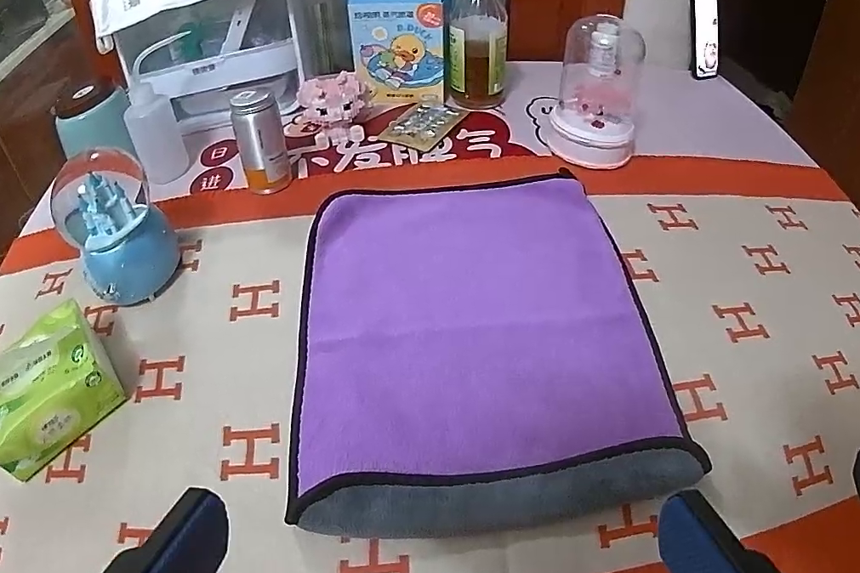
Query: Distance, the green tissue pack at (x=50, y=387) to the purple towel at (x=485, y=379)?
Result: 34.6 cm
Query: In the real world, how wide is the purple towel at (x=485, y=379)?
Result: 29.2 cm
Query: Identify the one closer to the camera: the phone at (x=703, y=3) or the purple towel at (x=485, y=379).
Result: The purple towel
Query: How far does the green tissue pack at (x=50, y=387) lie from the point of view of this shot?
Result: 32.8 cm
